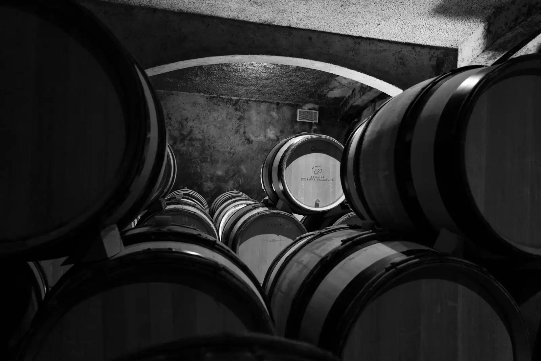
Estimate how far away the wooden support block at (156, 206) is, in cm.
314.8
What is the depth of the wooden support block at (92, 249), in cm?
92.8
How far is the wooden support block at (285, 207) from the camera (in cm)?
389.3
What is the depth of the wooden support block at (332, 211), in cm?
386.3
